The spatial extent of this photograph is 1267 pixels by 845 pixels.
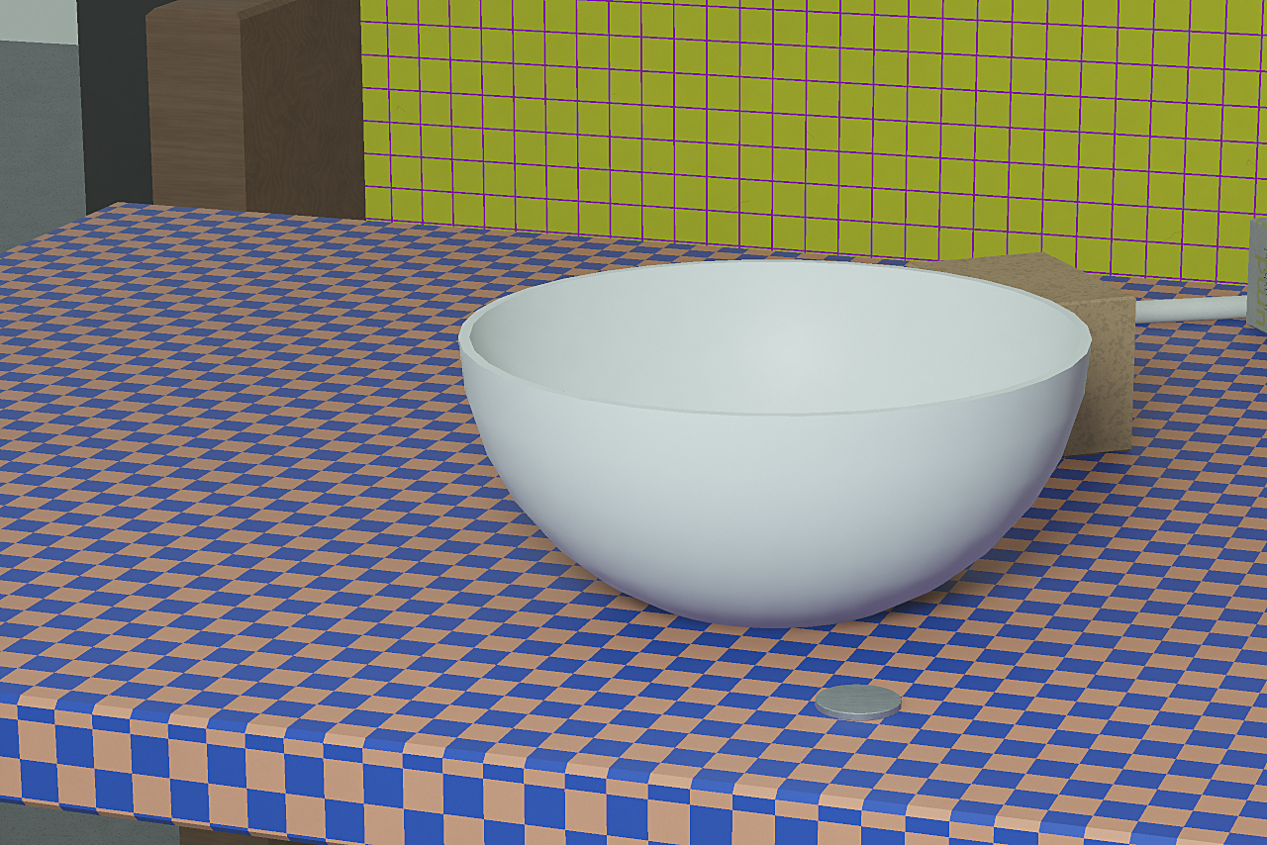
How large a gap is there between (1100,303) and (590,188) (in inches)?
24.70

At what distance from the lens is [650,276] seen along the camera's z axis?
107.7 cm

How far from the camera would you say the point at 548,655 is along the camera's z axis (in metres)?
0.968

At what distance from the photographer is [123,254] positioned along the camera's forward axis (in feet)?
4.644

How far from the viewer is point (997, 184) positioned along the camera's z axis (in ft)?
5.466

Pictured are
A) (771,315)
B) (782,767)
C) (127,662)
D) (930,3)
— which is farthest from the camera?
(930,3)

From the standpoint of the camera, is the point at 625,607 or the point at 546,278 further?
the point at 546,278

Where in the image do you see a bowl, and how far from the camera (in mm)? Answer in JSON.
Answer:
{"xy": [774, 478], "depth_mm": 929}

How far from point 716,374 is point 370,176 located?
71.0 centimetres

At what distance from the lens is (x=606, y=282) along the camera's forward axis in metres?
1.071

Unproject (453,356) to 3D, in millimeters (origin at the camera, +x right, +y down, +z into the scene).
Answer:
(-61, -22, 1265)

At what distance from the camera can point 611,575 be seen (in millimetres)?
978

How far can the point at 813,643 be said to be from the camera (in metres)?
0.976

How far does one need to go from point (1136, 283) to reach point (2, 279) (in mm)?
419

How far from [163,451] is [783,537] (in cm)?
28.4

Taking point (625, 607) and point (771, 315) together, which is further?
point (771, 315)

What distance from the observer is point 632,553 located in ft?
3.146

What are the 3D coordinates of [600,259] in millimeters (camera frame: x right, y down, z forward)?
(-13, -62, 1403)
